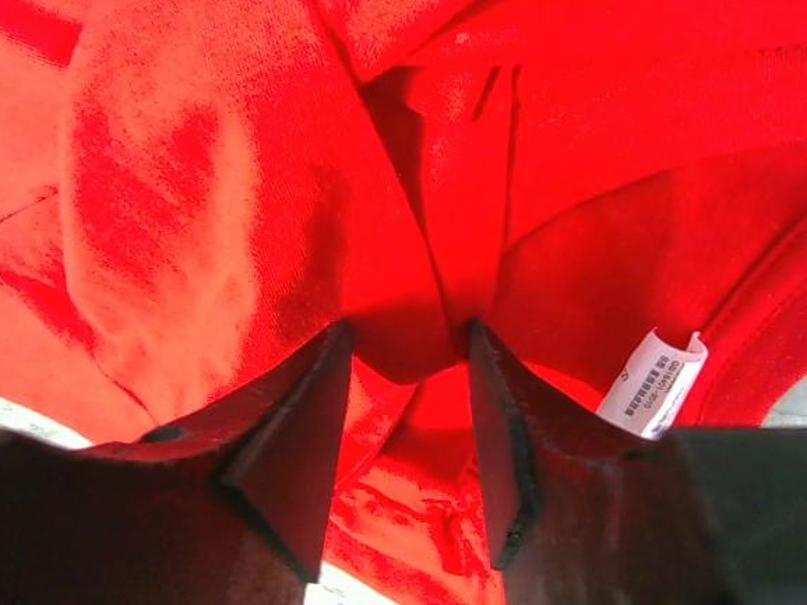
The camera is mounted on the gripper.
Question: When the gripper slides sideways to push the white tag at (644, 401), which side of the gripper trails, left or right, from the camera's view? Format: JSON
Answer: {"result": "left"}

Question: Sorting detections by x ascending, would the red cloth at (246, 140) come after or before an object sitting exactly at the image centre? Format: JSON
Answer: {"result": "before"}

